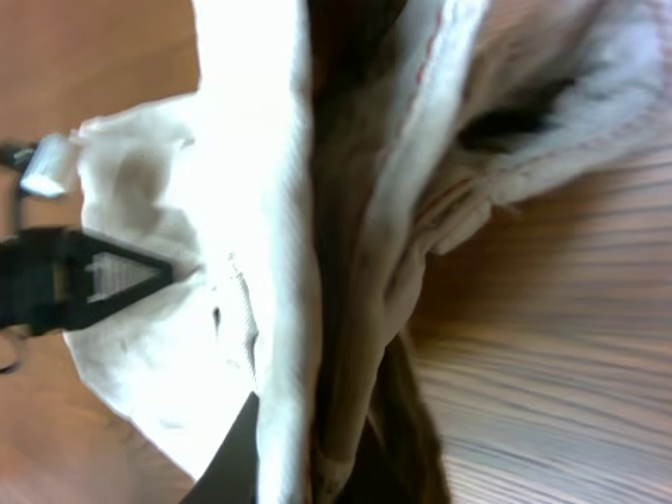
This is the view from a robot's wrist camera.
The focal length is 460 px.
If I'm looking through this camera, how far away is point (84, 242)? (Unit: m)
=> 0.272
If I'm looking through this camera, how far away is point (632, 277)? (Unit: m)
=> 0.219
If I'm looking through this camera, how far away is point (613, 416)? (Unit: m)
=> 0.228
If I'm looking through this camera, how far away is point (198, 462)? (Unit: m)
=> 0.353
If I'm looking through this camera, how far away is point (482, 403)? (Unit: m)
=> 0.261
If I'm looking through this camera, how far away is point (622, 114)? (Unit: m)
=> 0.212
